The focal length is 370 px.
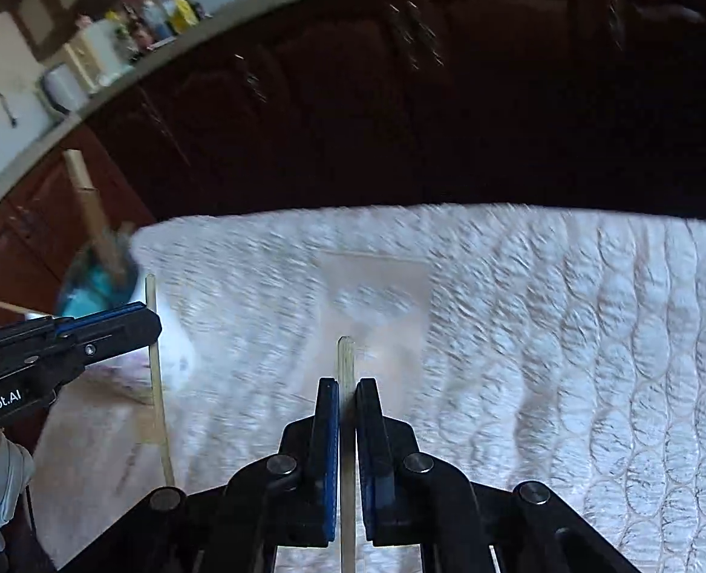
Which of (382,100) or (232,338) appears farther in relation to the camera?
(382,100)

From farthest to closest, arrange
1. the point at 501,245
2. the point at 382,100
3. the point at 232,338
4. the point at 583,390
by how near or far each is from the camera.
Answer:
the point at 382,100, the point at 232,338, the point at 501,245, the point at 583,390

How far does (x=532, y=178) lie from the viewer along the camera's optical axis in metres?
0.808

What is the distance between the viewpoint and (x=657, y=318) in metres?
0.202

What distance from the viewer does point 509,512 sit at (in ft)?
0.209

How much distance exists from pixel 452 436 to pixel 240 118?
0.960 meters

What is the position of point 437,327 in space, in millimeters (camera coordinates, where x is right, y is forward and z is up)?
(65, 282, -31)

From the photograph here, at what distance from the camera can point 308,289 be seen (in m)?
0.339

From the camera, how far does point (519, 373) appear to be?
9.48 inches

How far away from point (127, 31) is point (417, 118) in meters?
1.164

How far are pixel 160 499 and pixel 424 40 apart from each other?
816mm

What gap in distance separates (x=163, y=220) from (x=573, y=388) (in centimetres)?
154.0

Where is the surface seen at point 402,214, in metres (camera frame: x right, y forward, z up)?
(0.041, 0.310, 0.061)

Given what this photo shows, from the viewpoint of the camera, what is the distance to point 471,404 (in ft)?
0.789

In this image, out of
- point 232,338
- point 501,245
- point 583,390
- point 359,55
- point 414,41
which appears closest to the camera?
point 583,390

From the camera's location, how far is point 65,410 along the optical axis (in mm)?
362

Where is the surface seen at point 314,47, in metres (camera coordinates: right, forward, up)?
(-0.080, 0.707, 0.533)

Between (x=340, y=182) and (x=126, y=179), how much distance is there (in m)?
0.895

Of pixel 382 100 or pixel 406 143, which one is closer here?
pixel 382 100

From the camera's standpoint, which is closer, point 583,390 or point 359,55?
point 583,390

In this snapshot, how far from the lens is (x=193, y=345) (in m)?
0.368

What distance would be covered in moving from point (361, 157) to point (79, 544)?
96.3cm

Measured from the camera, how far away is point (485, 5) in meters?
0.534
